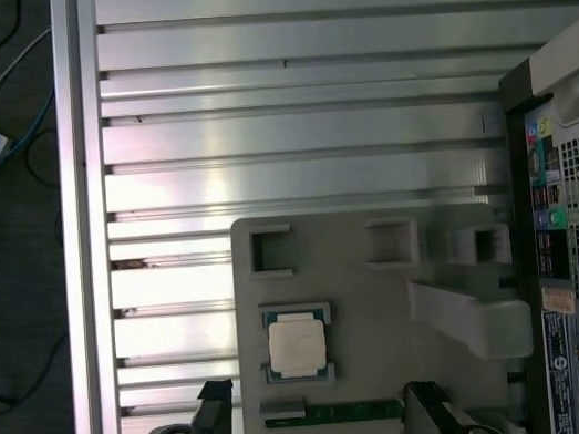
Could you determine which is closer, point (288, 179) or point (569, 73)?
point (569, 73)

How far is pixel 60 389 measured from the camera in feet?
3.749

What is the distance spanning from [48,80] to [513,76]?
1.222 meters

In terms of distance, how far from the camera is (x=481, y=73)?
1.226 feet

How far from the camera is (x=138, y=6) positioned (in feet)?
1.215

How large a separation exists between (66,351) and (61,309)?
0.112m

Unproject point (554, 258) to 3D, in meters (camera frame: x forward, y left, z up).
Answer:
(0.324, -0.199, -0.031)

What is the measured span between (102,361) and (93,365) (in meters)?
0.010

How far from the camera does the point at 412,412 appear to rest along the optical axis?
0.128 m

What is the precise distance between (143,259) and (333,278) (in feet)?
0.515

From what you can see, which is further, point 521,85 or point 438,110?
point 438,110

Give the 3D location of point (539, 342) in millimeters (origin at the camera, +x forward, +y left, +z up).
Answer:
(344, -201, -101)

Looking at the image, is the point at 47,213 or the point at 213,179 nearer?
the point at 213,179

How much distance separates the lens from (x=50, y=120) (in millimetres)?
1181

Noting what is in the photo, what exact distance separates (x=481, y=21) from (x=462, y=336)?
272 mm

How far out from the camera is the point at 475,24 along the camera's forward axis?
0.373 metres

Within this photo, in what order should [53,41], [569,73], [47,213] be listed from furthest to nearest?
[47,213]
[53,41]
[569,73]

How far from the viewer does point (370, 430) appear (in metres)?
0.347

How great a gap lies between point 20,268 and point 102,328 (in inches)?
38.75

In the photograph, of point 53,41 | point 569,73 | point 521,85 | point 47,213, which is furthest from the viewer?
point 47,213

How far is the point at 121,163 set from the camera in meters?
0.364

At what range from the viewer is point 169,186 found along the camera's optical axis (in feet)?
1.188

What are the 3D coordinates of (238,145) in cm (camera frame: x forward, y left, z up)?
(36.5, 4.2, 5.9)
